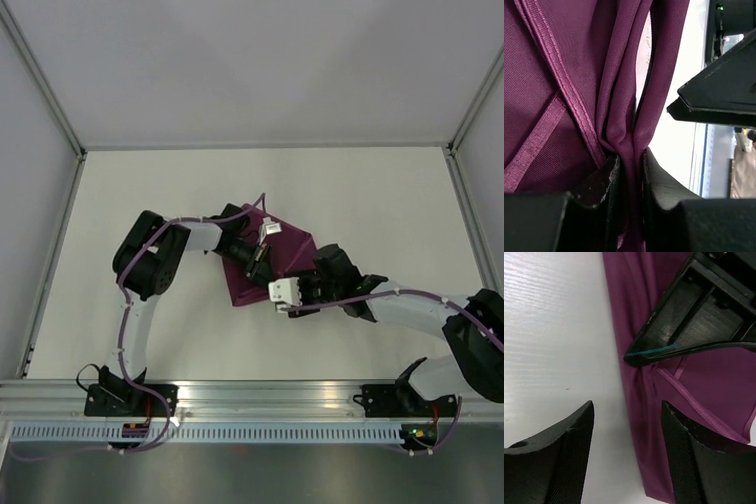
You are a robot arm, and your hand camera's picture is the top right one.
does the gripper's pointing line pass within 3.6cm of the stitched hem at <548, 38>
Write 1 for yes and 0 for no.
0
